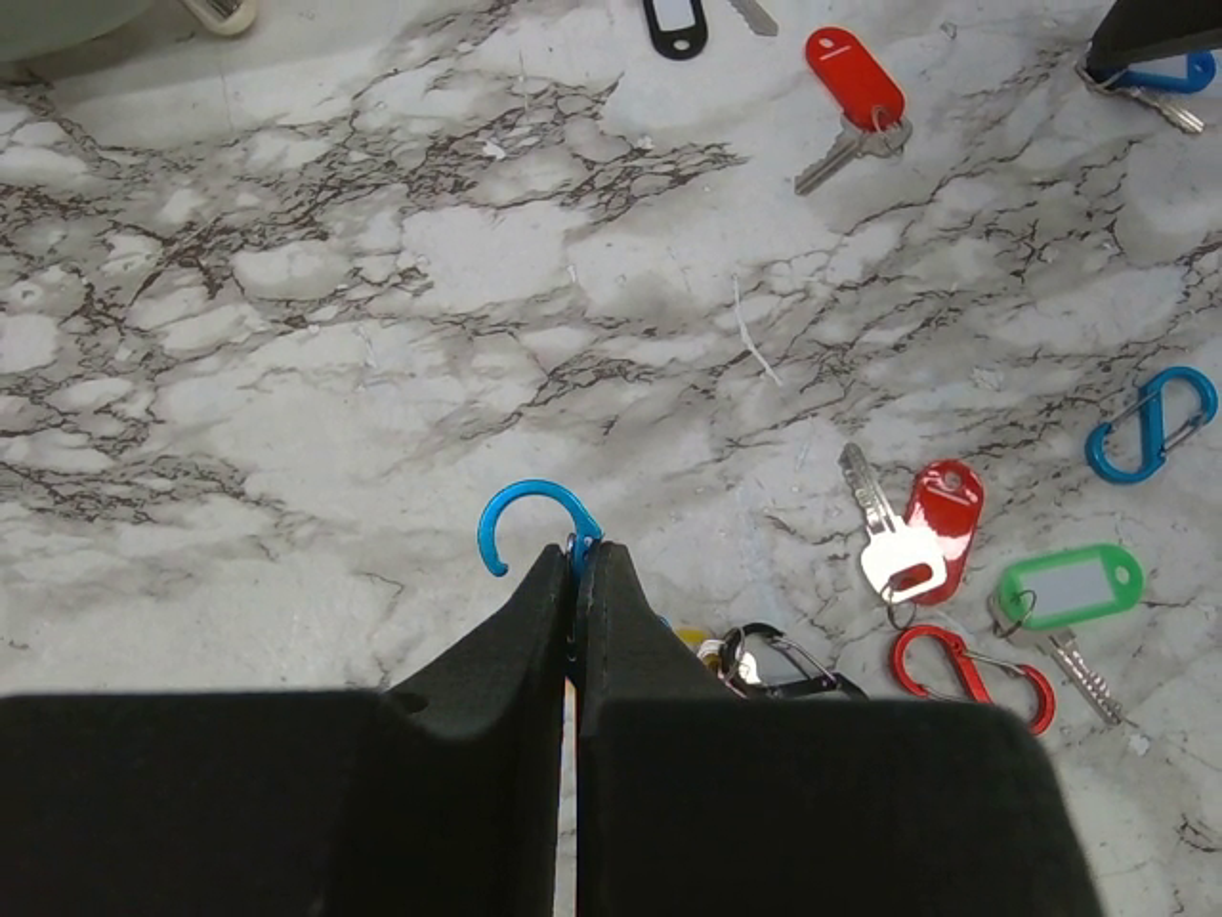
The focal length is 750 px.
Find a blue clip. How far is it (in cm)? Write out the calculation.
Position in the image: (1156, 444)
Edges: (1134, 406), (1172, 448)
Apparent size = √((1172 − 1134)² + (448 − 406)²) = 57 px
Physical size ≈ 1.8 cm
Depth = focal length × physical size / apparent size = 750 × 1.8 / 57 = 23.7 cm
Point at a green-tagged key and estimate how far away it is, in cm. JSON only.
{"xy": [1058, 591], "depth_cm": 23.7}
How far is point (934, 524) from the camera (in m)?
0.240
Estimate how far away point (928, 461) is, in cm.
24.7
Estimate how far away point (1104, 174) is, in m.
0.277
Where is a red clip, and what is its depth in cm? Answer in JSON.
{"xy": [965, 660], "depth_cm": 22.8}
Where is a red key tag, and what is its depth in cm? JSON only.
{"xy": [867, 94], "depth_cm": 27.9}
